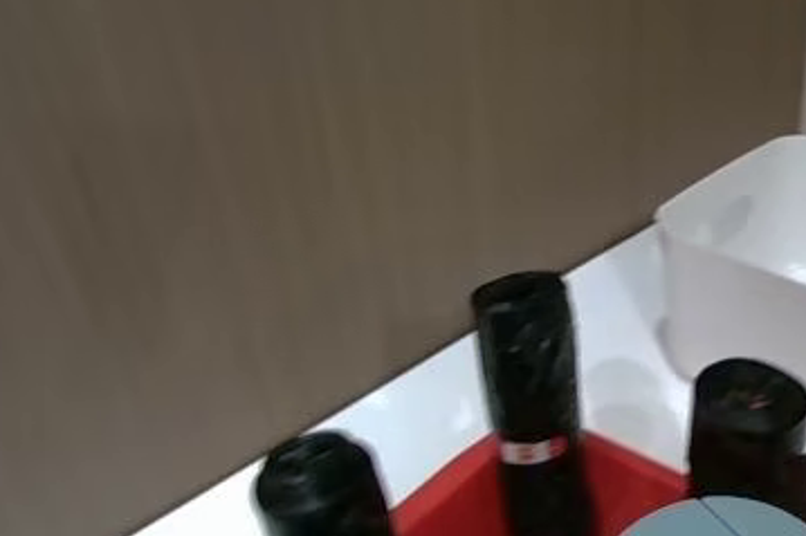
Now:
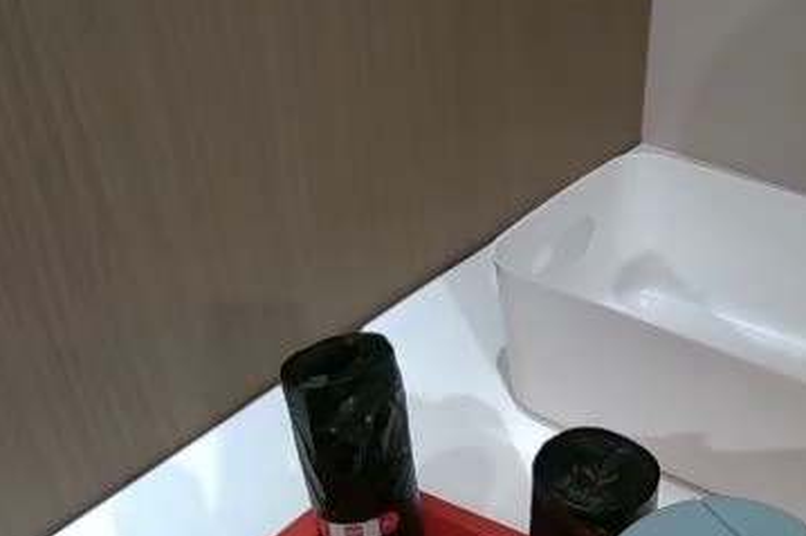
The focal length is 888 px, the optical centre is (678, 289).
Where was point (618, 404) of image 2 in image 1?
hidden
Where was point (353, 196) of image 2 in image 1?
[532, 169]
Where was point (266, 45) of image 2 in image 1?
[464, 25]
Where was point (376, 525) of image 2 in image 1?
[545, 448]
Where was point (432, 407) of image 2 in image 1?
[601, 365]
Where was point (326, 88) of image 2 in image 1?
[513, 67]
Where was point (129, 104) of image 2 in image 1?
[350, 72]
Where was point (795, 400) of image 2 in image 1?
out of view
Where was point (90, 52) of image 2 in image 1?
[323, 25]
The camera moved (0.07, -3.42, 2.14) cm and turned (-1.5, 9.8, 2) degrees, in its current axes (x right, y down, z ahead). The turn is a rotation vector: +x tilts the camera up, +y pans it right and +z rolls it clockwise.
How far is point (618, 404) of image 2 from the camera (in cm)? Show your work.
Same point in image 1: hidden, so can't triangulate
Depth ≈ 51.6 cm
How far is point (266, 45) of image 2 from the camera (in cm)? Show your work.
Same point in image 1: (464, 25)
Lens distortion: small
With the camera's turn undone = (464, 25) rotated by (1.5, -9.8, -2) degrees = (282, -6)
Parallax in y = -6 - 45 = -51 px
Pixels from centre = -6 - 289 = -295 px
Depth = (focal length · move down - pixels from centre · move ahead) / parallax = (888 · (-3.42) - (-295) · 2.14) / (-51) = (-3036.96 - (-631.3)) / (-51) = -2405.66 / (-51) = 47.2 cm
